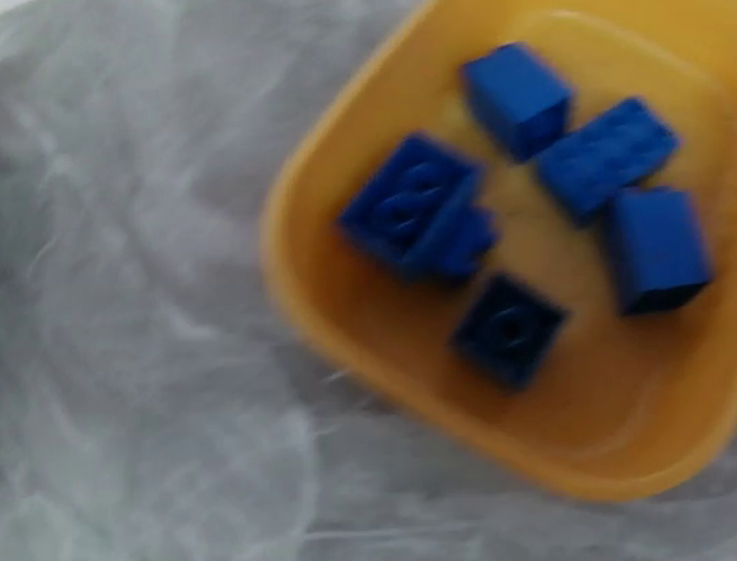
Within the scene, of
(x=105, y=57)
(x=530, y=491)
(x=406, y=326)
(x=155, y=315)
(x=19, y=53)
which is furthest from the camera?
(x=19, y=53)

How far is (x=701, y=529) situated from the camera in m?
0.181

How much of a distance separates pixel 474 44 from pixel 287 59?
0.337 feet

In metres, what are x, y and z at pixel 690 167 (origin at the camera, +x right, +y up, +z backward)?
(0.150, 0.056, -0.234)

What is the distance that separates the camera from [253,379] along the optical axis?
229 mm

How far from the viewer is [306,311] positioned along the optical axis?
0.166m

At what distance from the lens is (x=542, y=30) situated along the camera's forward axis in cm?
27.2

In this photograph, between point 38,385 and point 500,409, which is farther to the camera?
point 38,385

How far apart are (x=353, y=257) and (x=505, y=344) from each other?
0.067 metres

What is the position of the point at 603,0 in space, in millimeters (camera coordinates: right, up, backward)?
(122, 150, -255)

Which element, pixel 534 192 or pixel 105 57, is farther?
pixel 105 57

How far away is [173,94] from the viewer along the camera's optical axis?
29.7cm

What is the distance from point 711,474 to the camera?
0.616 ft

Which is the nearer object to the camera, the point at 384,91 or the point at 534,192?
the point at 384,91

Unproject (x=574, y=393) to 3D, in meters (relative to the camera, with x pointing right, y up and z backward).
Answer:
(0.079, -0.042, -0.206)

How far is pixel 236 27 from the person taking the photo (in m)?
0.311

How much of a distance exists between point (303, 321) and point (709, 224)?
184 millimetres

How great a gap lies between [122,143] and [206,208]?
0.254 ft

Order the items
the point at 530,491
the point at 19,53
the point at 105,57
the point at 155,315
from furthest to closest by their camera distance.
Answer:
the point at 19,53, the point at 105,57, the point at 155,315, the point at 530,491

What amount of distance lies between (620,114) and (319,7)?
18.3cm

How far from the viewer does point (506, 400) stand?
8.22 inches

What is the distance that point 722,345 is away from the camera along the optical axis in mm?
169

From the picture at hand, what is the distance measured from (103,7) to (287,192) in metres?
0.295
